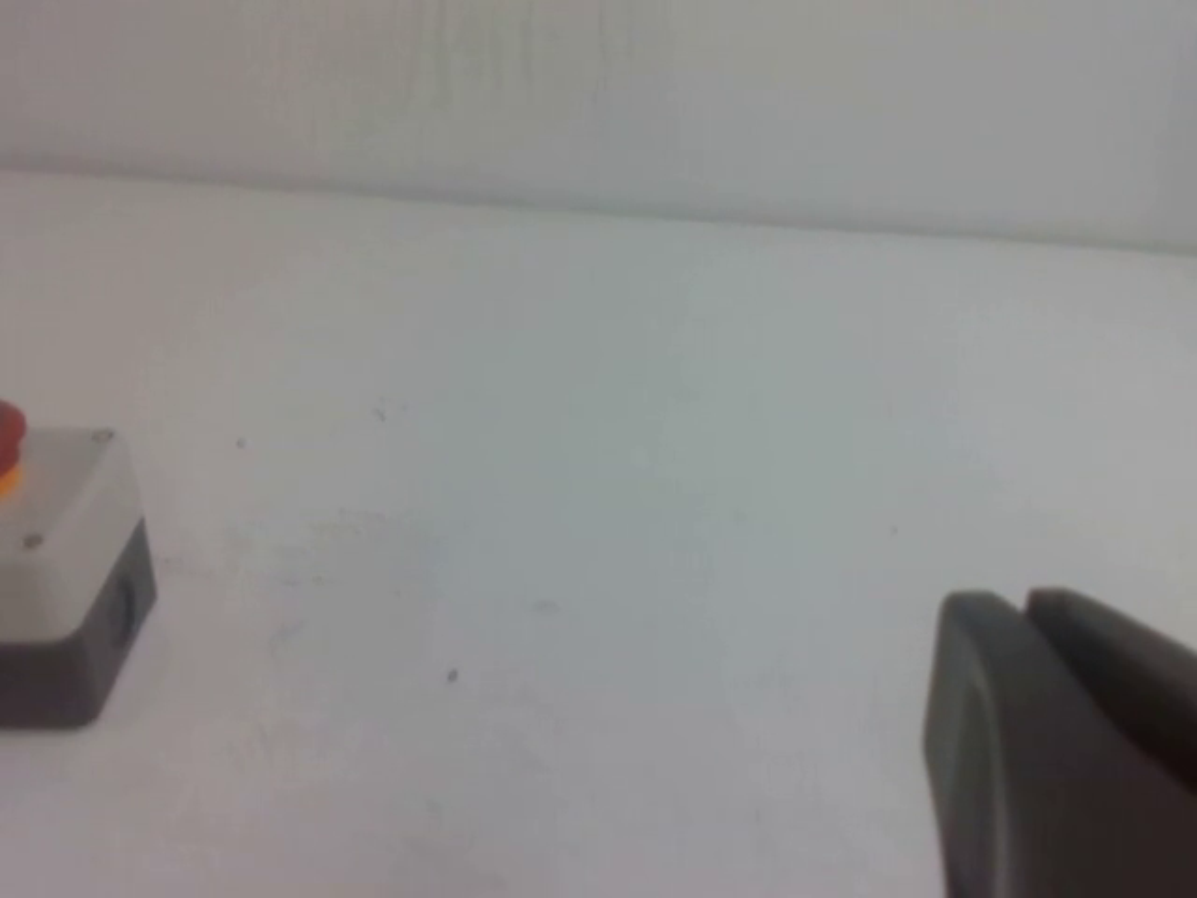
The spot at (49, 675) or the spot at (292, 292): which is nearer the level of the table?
It's the spot at (292, 292).

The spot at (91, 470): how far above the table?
It's 6.5 cm up.

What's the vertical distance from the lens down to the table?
It's 23.9 cm up.

